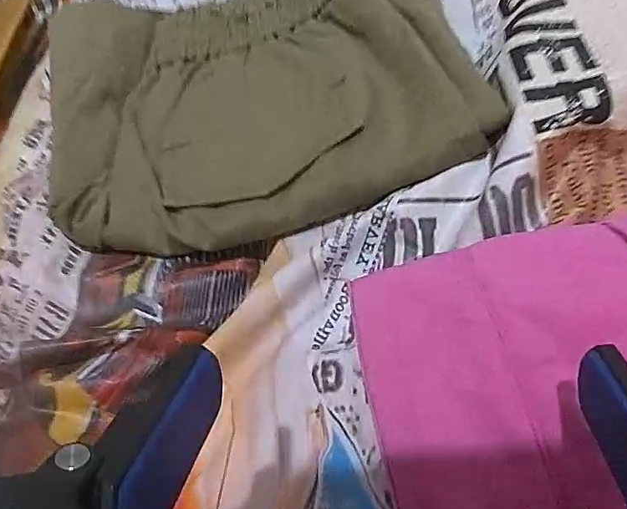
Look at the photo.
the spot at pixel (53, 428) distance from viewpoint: 24.1 centimeters
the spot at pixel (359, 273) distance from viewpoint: 23.8 centimeters
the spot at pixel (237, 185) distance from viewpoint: 27.1 centimeters
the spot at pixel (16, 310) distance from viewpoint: 26.4 centimeters
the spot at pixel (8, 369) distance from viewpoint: 23.9 centimeters
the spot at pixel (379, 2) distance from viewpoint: 28.1 centimeters
